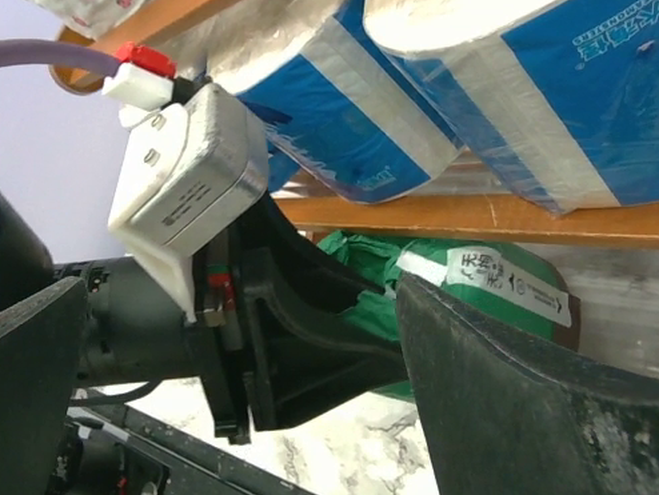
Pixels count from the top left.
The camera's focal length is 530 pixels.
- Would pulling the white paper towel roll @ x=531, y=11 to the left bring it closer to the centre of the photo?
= yes
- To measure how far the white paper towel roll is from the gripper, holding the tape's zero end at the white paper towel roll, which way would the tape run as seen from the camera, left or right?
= left
